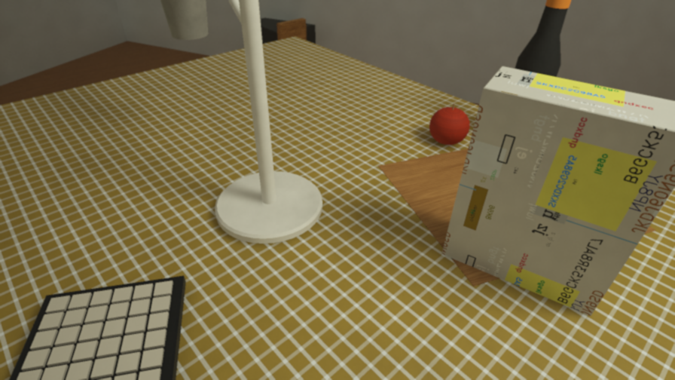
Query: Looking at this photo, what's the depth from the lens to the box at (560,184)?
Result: 352 millimeters
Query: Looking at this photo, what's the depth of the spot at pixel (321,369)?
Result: 354 millimeters
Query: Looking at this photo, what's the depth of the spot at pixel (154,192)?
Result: 551 millimeters
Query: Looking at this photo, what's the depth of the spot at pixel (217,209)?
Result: 503 millimeters
